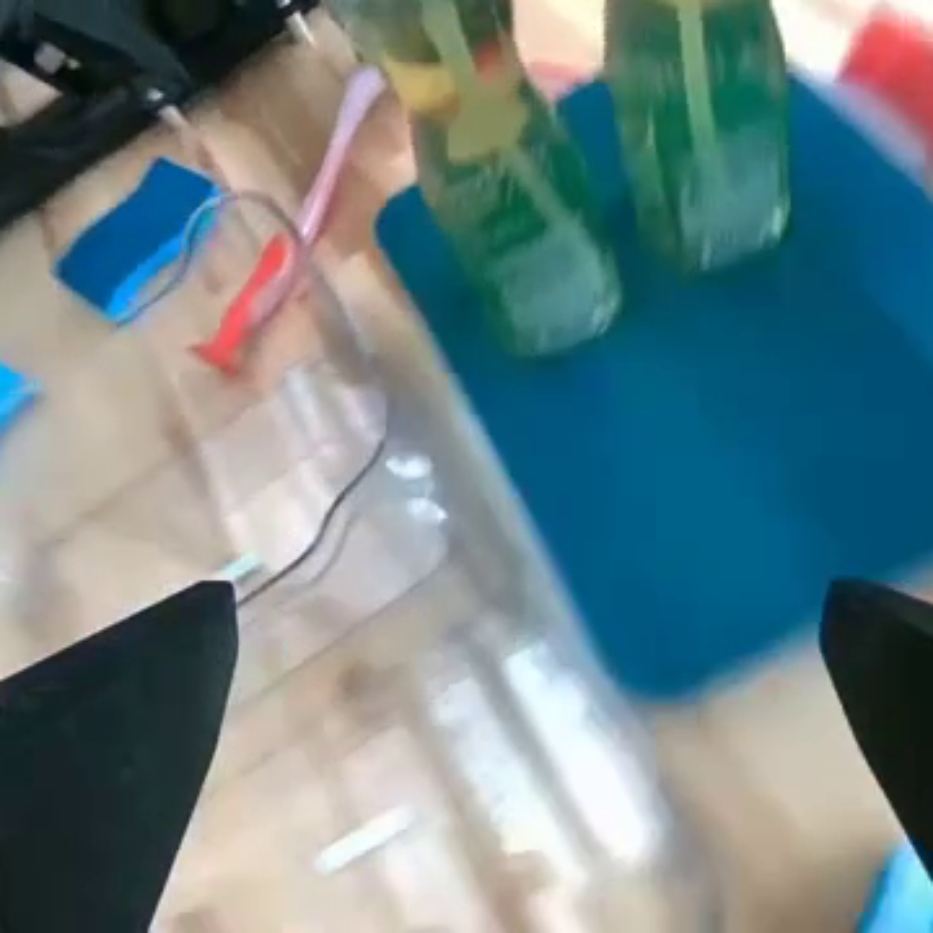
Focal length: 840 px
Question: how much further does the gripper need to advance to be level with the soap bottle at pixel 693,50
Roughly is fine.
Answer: The soap bottle at pixel 693,50 is 23 cm ahead.

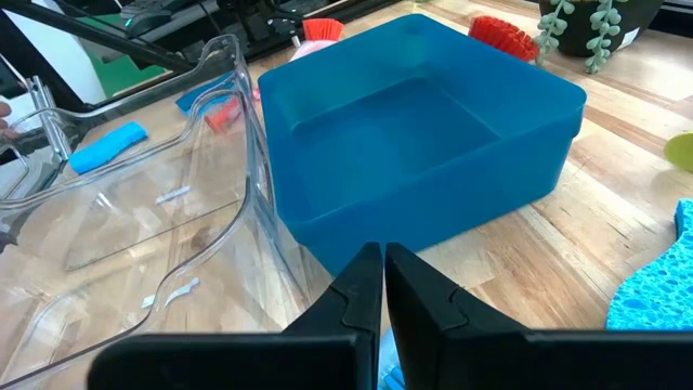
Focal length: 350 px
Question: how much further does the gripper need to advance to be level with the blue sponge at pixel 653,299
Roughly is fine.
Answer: The blue sponge at pixel 653,299 is 4 cm ahead.

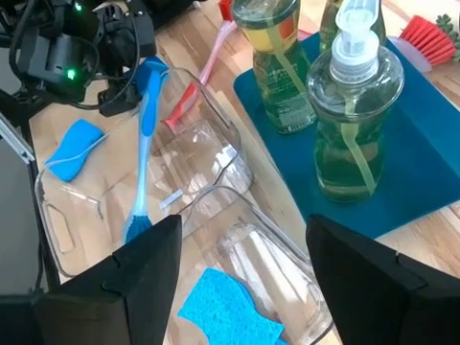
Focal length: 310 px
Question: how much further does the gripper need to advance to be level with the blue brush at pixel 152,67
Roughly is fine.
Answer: The blue brush at pixel 152,67 is 31 cm ahead.

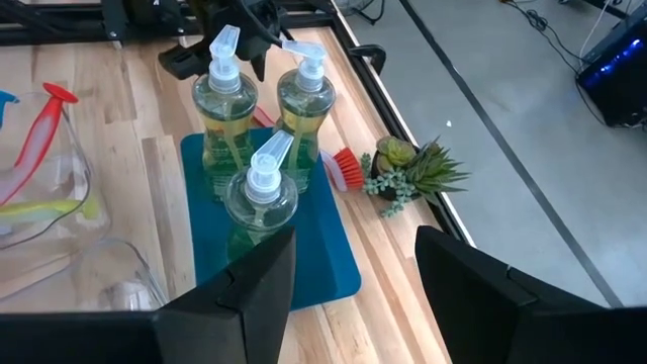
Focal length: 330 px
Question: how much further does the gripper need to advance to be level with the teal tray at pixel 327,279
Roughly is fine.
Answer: The teal tray at pixel 327,279 is 28 cm ahead.

